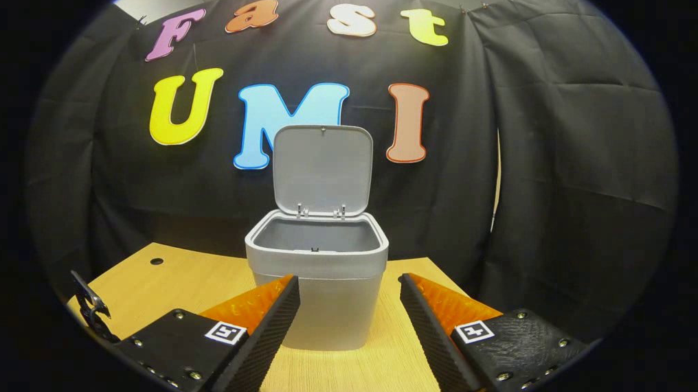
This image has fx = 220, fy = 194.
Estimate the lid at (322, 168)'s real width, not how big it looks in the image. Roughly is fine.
roughly 188 mm
